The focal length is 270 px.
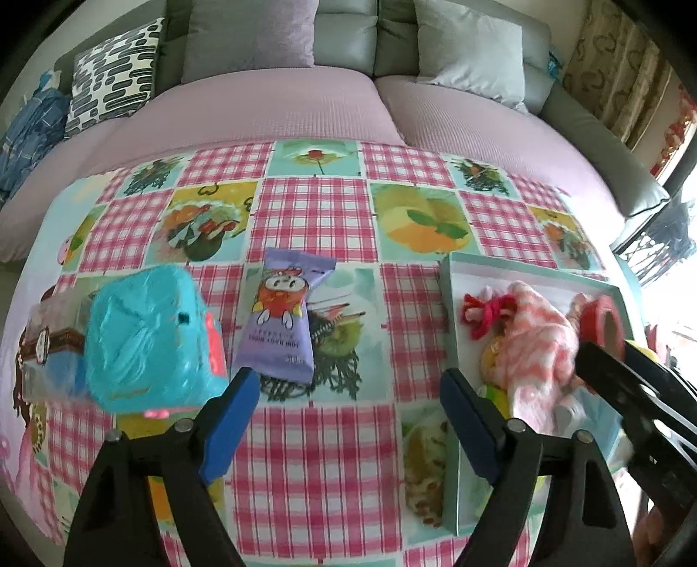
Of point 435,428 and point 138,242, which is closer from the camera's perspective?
point 435,428

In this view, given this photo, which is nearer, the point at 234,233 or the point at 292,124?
the point at 234,233

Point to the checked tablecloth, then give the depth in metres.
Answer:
(314, 218), 0.262 metres

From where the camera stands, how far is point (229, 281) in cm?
22.2

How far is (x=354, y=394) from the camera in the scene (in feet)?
0.621

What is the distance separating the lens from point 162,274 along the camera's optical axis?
123 mm

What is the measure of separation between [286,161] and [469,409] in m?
0.333

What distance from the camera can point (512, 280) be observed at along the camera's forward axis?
23.9 centimetres

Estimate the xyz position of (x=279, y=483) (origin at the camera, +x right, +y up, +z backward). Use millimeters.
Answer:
(-48, -131, -153)

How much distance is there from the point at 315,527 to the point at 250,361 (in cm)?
13.4

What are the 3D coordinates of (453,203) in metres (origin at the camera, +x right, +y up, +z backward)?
(0.131, 0.118, -0.296)

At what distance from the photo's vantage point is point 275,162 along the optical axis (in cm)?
30.1

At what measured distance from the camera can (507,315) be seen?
20.2cm

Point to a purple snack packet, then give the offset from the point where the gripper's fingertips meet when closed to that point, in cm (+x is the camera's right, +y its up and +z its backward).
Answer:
(283, 313), offset (-4.5, 2.5, -5.5)

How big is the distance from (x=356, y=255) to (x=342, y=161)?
15.3 cm

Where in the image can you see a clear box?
(48, 345)

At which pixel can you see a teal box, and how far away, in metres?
(144,339), 0.104 metres

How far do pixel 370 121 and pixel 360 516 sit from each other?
0.544 meters

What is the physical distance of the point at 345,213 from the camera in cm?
26.9

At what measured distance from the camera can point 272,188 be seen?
27.9cm

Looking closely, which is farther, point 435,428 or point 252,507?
point 435,428
